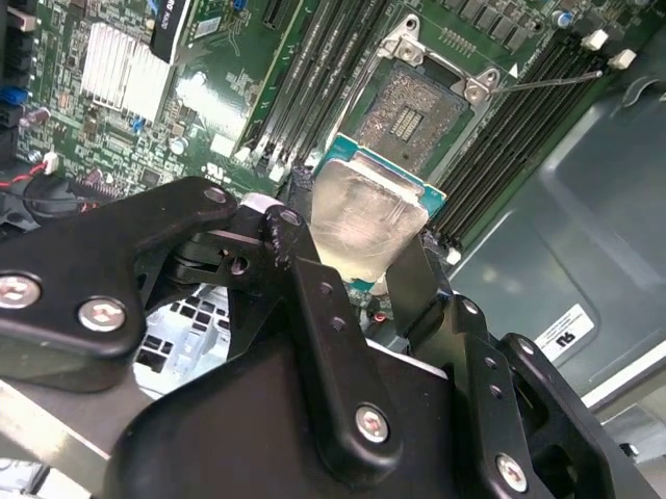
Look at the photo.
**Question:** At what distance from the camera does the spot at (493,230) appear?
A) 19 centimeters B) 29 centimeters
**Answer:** B

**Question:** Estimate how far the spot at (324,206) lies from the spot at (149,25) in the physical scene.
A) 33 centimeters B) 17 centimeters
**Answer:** B

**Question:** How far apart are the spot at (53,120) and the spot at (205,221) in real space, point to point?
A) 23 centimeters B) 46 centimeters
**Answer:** A

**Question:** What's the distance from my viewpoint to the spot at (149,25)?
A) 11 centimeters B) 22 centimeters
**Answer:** B

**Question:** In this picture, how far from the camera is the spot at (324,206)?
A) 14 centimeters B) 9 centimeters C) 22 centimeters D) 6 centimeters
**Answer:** A

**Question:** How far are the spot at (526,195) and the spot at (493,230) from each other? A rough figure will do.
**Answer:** 3 centimeters

